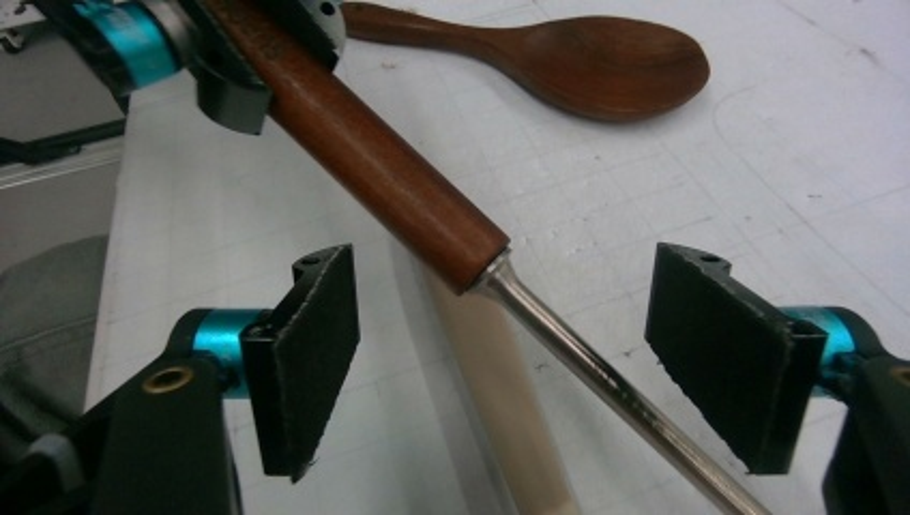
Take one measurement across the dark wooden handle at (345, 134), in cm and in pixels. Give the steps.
True span: about 1.6 cm
Opposite edges: (321, 161), (369, 110)
Span in the image = sqrt((369 - 321)^2 + (161 - 110)^2) = 70 px
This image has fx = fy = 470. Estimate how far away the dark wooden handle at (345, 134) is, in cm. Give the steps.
Distance from the camera = focal length * true span / span in the image = 470 * 1.6 / 70 = 10.7 cm
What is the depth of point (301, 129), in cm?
10.7
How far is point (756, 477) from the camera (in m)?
0.13
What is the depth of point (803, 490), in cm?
13.0
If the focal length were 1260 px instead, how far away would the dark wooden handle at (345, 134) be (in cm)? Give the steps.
Distance from the camera = focal length * true span / span in the image = 1260 * 1.6 / 70 = 28.8 cm
